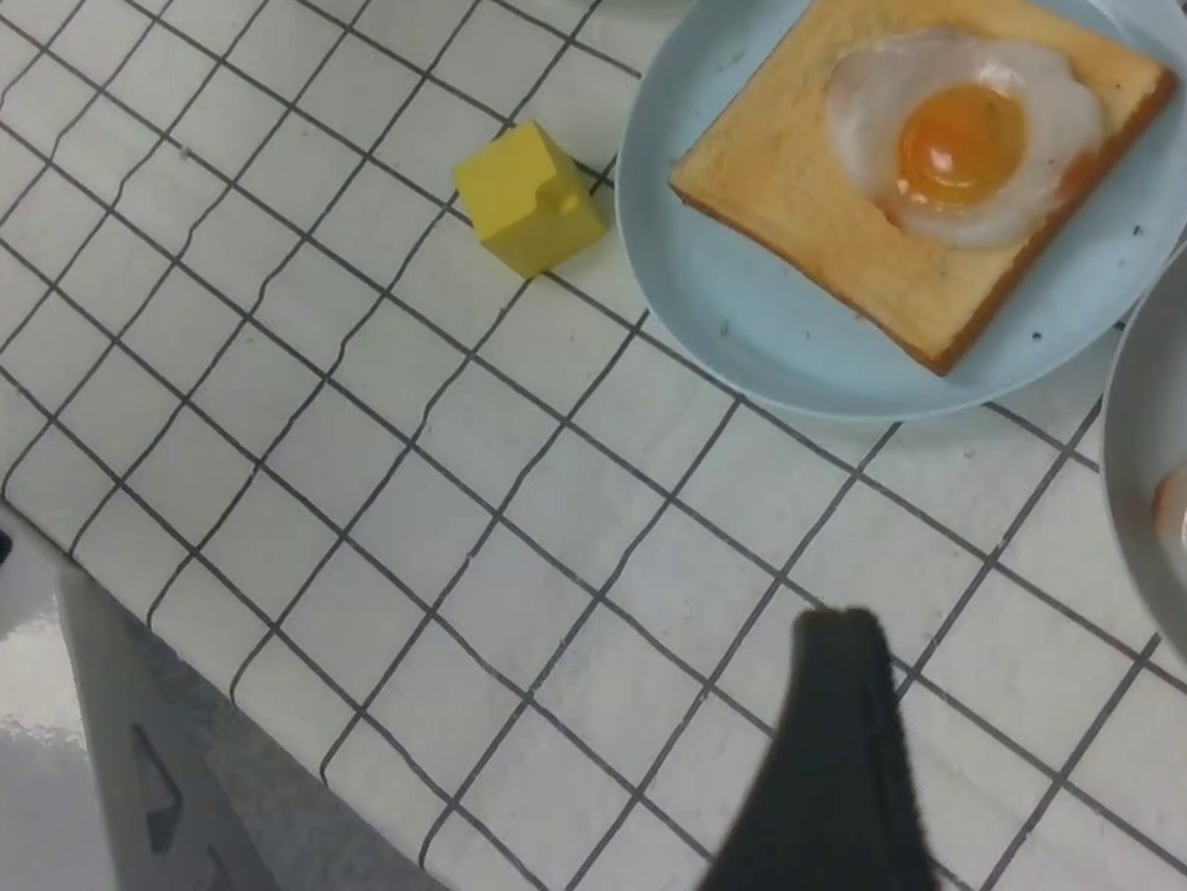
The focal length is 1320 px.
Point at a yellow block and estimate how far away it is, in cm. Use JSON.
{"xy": [523, 187], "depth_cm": 45.1}
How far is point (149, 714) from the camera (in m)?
0.537
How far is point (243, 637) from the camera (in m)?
0.477
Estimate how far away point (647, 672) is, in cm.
41.6
